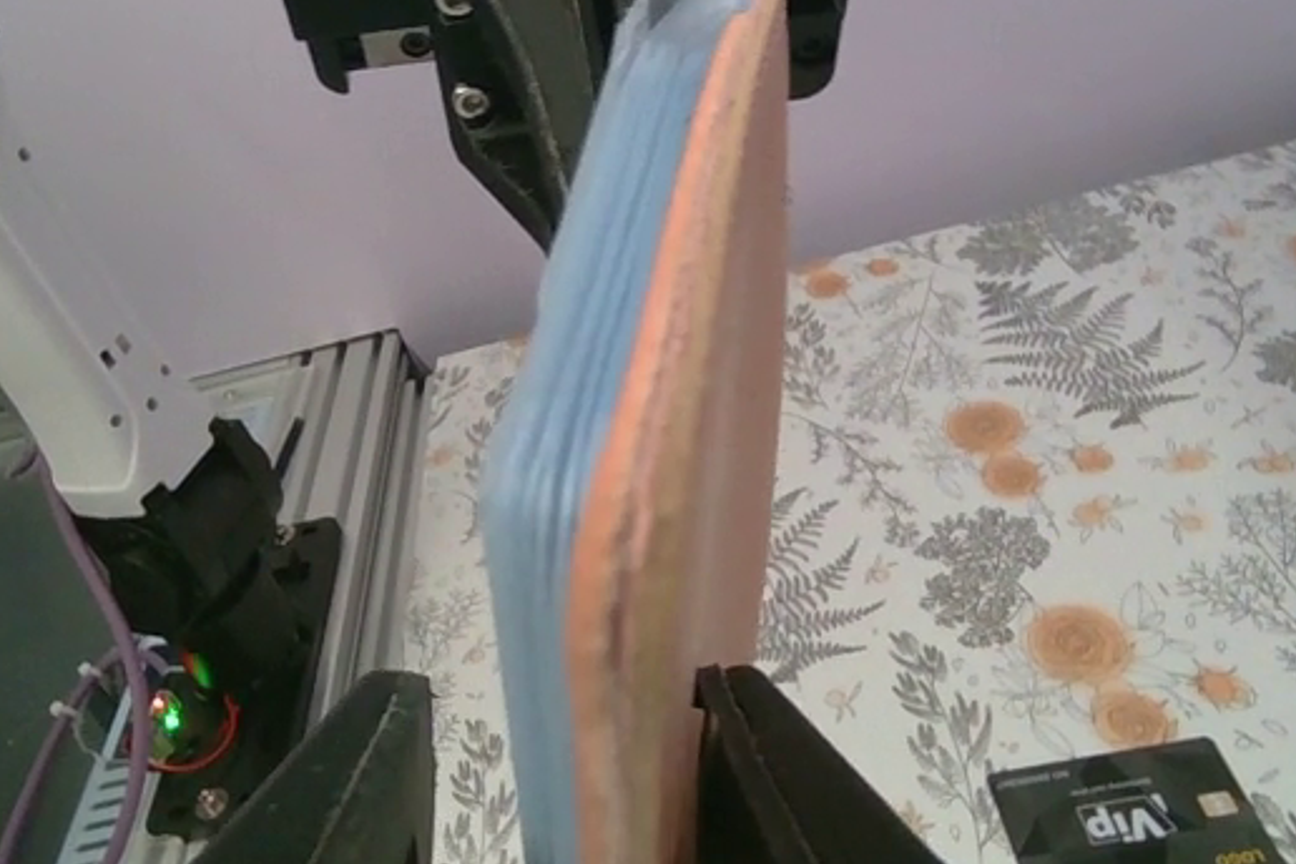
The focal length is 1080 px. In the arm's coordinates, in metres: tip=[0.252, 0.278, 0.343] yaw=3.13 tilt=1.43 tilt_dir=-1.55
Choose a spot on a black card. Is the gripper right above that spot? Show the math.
Black card: pixel (1131, 822)
Going straight down, the gripper lands: below the picture
Offset right in the picture ≈ 0.126 m
Offset up in the picture ≈ 0.175 m
Picture right, in the arm's axes = (cos(yaw), sin(yaw)) = (cos(3.13), sin(3.13)) = (-1.000, 0.012)
Picture up, in the arm's axes = (-sin(yaw), cos(yaw)) = (-0.012, -1.000)
Move = offset right × picture right + offset up × picture up = 0.126 × (-1.000, 0.012) + 0.175 × (-0.012, -1.000) = (-0.128, -0.173) m
Target = tip + move = (0.252, 0.278) + (-0.128, -0.173) = (0.124, 0.105) m
Length of the move = √((-0.128)² + (-0.173)²) = 0.215 m
Lined up (within 0.02 m)? 0.215 ≥ 0.02, so no
